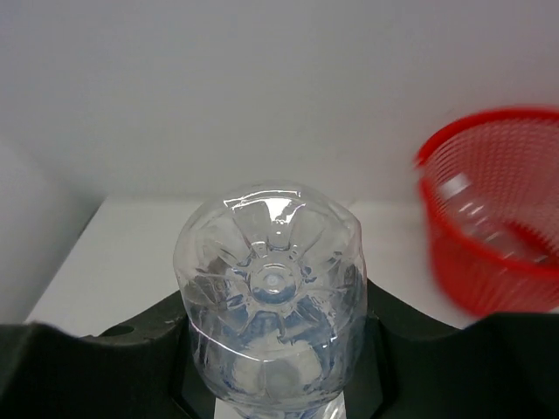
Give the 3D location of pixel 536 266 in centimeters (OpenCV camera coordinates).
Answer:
(23.9, 5.2, 32.1)

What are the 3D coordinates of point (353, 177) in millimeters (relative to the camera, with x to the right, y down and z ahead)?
(128, -63, 631)

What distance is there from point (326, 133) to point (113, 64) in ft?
1.22

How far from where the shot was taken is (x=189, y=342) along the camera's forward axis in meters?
0.09

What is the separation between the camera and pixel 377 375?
7.3cm

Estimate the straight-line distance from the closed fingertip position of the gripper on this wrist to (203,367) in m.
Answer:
0.06

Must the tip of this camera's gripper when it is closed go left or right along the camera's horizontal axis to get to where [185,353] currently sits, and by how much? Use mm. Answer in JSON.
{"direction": "left", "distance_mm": 23}

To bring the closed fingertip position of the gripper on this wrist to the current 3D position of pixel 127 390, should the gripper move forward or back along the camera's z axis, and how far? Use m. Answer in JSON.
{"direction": "back", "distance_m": 0.092}

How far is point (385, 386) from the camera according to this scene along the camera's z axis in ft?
0.22

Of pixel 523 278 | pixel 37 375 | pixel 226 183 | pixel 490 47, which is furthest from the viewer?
pixel 226 183

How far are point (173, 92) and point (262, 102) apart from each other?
0.16m

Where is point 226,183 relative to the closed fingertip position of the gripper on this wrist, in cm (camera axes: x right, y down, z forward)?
(-12.0, -8.3, 58.8)

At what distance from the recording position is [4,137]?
79.1cm

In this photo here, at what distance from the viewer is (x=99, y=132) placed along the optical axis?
70.6cm

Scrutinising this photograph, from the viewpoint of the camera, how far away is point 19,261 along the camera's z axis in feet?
2.69

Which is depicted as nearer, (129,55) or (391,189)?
(129,55)

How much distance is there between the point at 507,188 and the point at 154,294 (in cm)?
64.8

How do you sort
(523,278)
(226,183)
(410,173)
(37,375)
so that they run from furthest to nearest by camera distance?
(226,183) > (410,173) > (523,278) > (37,375)

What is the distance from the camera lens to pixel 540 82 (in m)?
0.42

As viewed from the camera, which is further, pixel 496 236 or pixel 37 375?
pixel 496 236

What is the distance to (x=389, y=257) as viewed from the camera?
0.60 m

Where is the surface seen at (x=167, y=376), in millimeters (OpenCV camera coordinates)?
(-24, 34, 71)

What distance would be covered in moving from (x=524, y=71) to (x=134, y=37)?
53.6 centimetres

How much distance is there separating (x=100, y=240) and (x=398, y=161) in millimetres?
688

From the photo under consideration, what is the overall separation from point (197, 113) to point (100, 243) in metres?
0.43

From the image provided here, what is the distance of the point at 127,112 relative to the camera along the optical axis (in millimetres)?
640

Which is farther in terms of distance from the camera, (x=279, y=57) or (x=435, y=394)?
(x=279, y=57)
